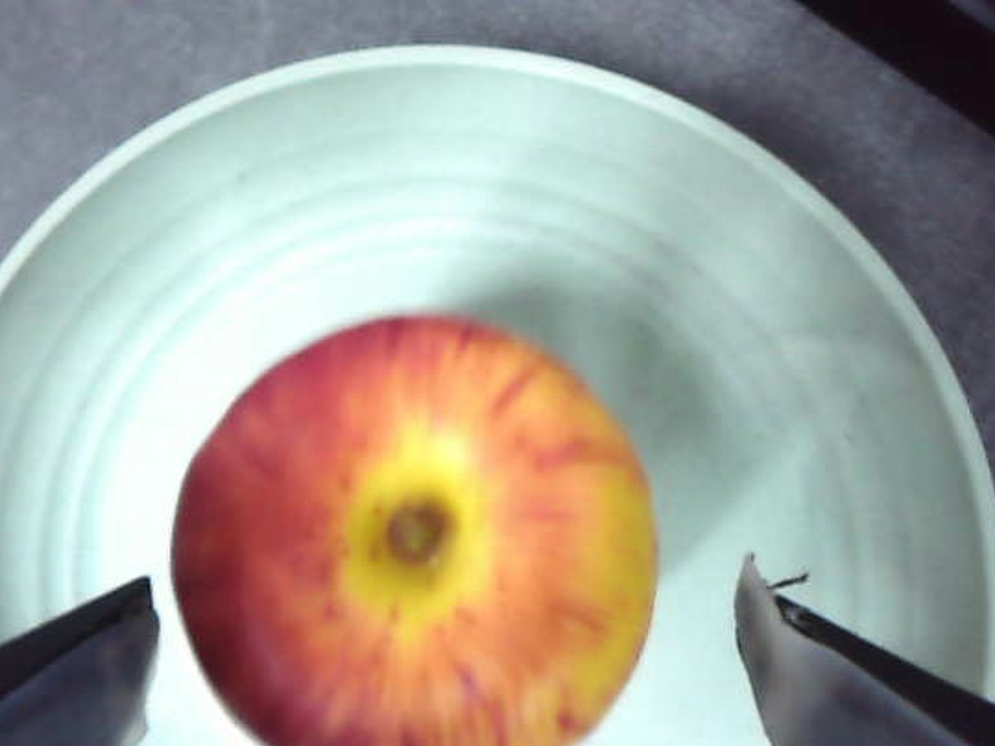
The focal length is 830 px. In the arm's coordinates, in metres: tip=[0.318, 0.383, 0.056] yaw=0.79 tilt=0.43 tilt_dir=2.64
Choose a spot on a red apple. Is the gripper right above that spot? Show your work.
Red apple: at (414, 556)
Going straight down, the gripper lands at: (454, 601)
Error right in the picture ≈ -0.001 m
Error up in the picture ≈ 0.010 m
Picture right, in the arm's axes = (cos(yaw), sin(yaw)) = (cos(0.79), sin(0.79)) = (0.704, 0.710)
Picture up, in the arm's axes = (-sin(yaw), cos(yaw)) = (-0.710, 0.704)
Move = error right × picture right + error up × picture up = -0.001 × (0.704, 0.710) + 0.010 × (-0.710, 0.704) = (-0.008, 0.006) m
Target = tip + move = (0.318, 0.383) + (-0.008, 0.006) = (0.310, 0.389) m
Length of the move = √((-0.008)² + 0.006²) = 0.010 m
Lined up (within 0.02 m)? 0.010 < 0.02, so yes
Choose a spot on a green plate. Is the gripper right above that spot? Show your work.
Green plate: at (407, 185)
Going straight down, the gripper lands at: (454, 601)
Error right in the picture ≈ -0.014 m
Error up in the picture ≈ 0.079 m
Picture right, in the arm's axes = (cos(yaw), sin(yaw)) = (cos(0.79), sin(0.79)) = (0.704, 0.710)
Picture up, in the arm's axes = (-sin(yaw), cos(yaw)) = (-0.710, 0.704)
Move = error right × picture right + error up × picture up = -0.014 × (0.704, 0.710) + 0.079 × (-0.710, 0.704) = (-0.066, 0.046) m
Target = tip + move = (0.318, 0.383) + (-0.066, 0.046) = (0.252, 0.429) m
Length of the move = √((-0.066)² + 0.046²) = 0.080 m
Lined up (within 0.02 m)? 0.080 ≥ 0.02, so no
